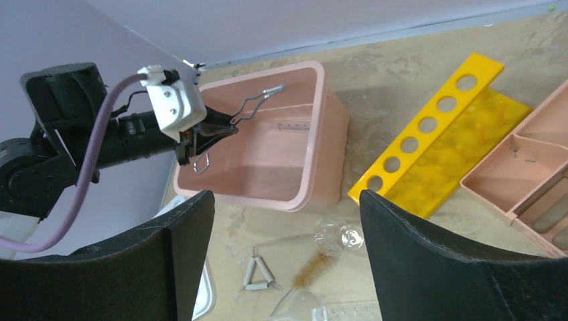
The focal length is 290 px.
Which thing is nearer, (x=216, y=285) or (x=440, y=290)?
(x=440, y=290)

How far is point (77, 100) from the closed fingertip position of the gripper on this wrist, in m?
0.279

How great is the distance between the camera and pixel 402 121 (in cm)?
46.4

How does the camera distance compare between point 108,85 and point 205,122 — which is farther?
point 108,85

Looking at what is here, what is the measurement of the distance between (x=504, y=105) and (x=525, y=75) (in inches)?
2.21

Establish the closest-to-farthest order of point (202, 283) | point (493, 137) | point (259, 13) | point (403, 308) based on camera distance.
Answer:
point (403, 308) → point (493, 137) → point (259, 13) → point (202, 283)

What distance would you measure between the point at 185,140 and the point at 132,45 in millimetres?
563

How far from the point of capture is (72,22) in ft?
2.109

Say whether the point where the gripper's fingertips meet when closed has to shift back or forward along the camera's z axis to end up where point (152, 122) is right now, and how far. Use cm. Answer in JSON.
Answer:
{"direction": "forward", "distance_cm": 20.3}

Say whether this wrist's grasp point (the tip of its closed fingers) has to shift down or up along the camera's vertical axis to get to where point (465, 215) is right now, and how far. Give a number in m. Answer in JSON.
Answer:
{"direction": "down", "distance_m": 0.052}

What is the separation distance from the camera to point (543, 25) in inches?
15.19

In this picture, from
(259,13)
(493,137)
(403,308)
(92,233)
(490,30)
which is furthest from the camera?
(92,233)

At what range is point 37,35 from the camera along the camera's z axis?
0.597 m

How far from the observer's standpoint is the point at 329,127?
0.430 metres

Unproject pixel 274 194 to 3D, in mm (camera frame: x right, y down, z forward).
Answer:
(-28, 58, 568)

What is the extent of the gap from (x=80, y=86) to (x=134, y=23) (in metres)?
0.522

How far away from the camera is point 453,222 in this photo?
1.278 ft

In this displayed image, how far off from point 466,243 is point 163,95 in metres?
0.294

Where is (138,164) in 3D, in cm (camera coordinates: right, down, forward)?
(-41.0, -0.1, 78.6)

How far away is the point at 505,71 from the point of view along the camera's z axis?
397 mm

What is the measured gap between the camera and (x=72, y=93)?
0.972 ft

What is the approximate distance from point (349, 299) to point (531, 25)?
1.529 feet

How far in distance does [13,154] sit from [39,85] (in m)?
0.072

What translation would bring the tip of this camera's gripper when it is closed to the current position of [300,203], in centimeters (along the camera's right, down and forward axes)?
(1.5, 3.3, 21.3)

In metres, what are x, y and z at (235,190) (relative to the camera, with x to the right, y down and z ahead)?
(-0.115, 0.053, 0.621)

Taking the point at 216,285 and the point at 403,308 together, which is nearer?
the point at 403,308

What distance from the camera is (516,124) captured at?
36.7 cm
